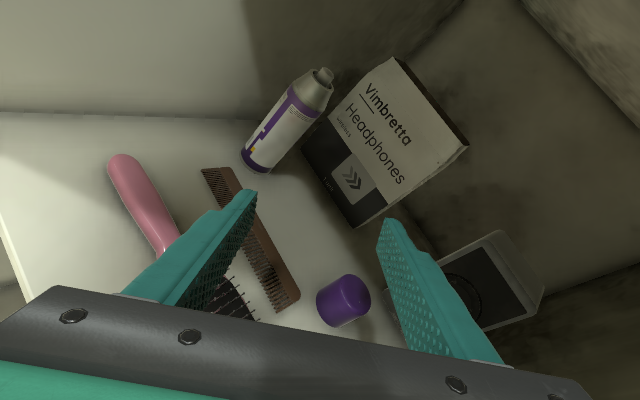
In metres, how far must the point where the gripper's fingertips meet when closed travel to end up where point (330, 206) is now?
0.27

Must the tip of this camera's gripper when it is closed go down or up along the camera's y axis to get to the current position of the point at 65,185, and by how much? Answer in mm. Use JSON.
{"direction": "up", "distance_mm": 25}

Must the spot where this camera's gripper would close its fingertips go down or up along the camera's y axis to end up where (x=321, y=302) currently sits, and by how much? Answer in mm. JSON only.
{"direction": "down", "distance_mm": 98}

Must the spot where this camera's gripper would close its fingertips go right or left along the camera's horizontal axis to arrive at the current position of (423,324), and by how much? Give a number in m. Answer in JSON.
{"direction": "right", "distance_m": 0.040}

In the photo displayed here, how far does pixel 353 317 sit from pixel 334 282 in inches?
1.60

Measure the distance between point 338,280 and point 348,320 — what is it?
4.3cm

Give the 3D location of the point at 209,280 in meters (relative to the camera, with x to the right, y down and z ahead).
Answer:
(-0.043, 0.032, 0.124)

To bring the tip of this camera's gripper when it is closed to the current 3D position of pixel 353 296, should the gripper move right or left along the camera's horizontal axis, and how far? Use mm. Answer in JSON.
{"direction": "right", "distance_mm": 36}

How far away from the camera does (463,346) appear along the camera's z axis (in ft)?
0.32

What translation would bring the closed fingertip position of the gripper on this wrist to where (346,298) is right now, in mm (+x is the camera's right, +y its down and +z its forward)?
(28, 87, 116)

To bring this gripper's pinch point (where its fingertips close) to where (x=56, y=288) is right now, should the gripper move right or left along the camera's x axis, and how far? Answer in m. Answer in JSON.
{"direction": "left", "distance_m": 0.059}

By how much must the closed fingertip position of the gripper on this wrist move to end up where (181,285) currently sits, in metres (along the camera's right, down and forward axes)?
(-0.042, 0.013, -0.109)

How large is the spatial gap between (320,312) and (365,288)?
5.6cm

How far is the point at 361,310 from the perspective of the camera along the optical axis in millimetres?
328

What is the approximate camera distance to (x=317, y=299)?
351mm

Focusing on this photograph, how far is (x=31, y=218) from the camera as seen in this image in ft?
0.74

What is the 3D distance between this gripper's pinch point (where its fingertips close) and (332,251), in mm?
218

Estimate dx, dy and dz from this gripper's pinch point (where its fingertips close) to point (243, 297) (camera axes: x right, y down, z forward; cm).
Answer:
(-7.1, 7.8, 9.0)

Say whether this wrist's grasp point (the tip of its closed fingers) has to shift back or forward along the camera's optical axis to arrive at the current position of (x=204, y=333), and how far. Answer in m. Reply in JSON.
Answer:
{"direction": "back", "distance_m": 0.139}

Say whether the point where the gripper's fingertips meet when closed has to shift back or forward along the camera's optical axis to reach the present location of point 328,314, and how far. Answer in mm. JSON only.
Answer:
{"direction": "forward", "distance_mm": 130}
